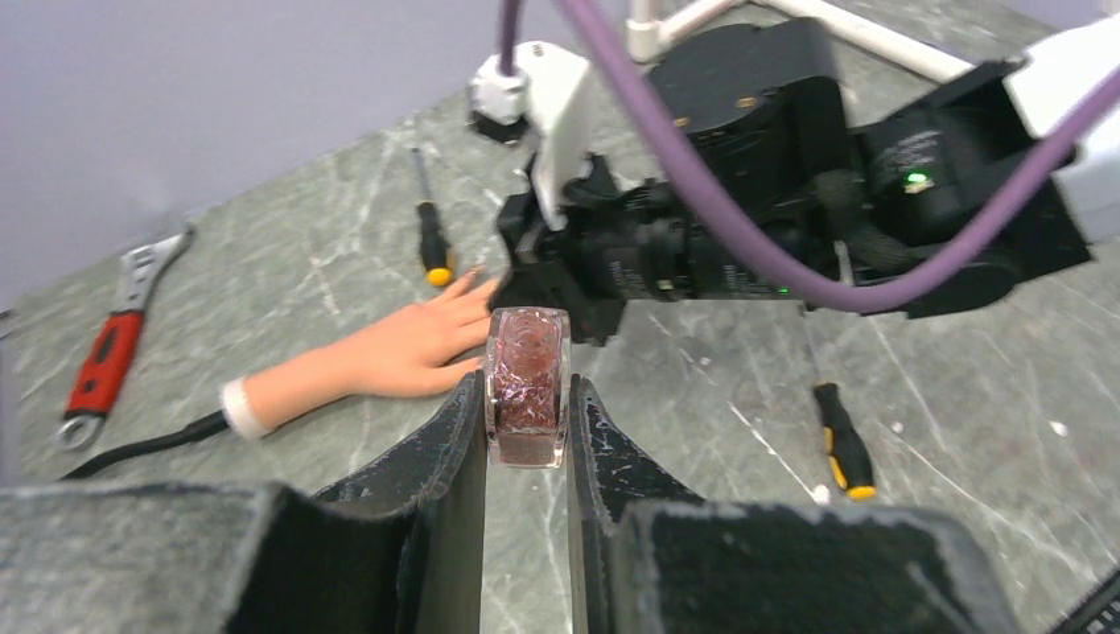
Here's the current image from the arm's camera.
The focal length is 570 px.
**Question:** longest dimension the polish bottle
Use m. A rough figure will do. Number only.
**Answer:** 0.04

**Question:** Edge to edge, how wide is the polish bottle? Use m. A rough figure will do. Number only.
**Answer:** 0.02

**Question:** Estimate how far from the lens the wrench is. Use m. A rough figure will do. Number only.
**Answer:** 0.50

